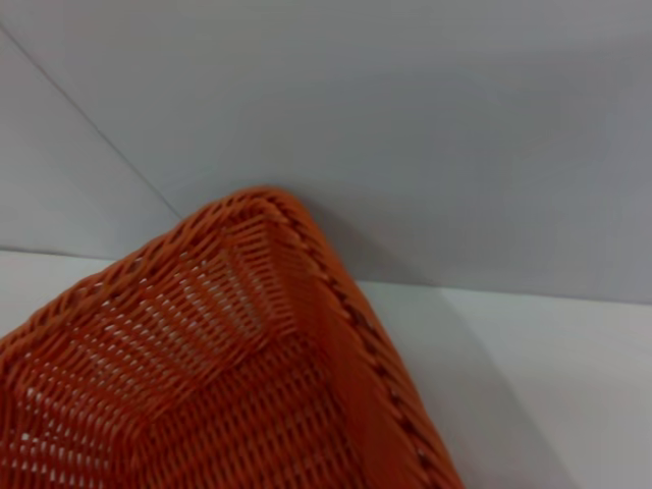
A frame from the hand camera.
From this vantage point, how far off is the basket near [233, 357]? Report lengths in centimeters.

36.6 centimeters.

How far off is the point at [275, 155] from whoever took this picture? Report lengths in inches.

10.7 inches.

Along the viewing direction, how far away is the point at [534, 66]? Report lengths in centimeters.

18.4 centimeters.

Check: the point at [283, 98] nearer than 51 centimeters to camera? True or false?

True.

